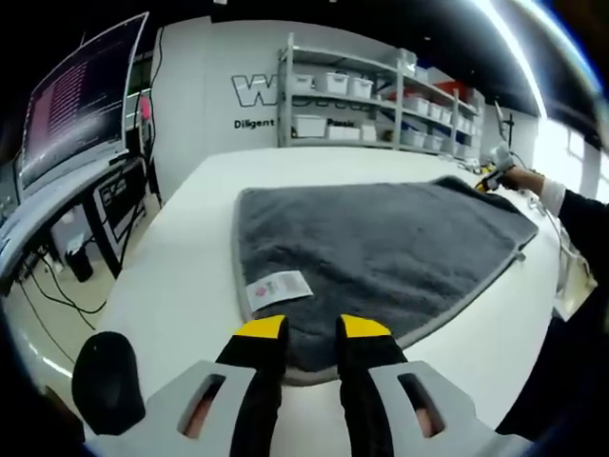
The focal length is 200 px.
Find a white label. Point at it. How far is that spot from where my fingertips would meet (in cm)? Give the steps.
Where the fingertips would meet: pixel (304, 306), depth ≈ 12.4 cm
White label: pixel (280, 286), depth ≈ 17.0 cm
Ahead = object depth - fingertip depth = 17.0 - 12.4 = 4.6 cm
Right of the fingertips ≈ -2.2 cm
Down from the fingertips ≈ 0.0 cm
Distance = √(ahead² + right² + down²) = √(4.6² + (-2.2)² + 0.0²) = 5.1 cm
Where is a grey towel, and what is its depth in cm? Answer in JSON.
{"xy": [401, 256], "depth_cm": 20.6}
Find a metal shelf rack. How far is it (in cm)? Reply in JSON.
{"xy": [377, 71], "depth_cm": 210.5}
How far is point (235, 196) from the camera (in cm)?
36.6
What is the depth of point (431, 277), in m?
0.17
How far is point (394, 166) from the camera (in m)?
0.70
